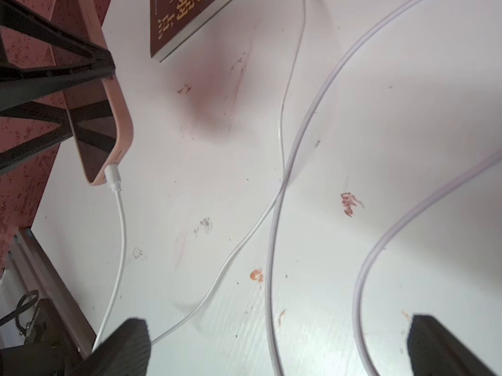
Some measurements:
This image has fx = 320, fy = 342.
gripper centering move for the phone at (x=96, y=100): Left 129 mm / up 20 mm
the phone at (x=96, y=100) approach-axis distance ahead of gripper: 155 mm
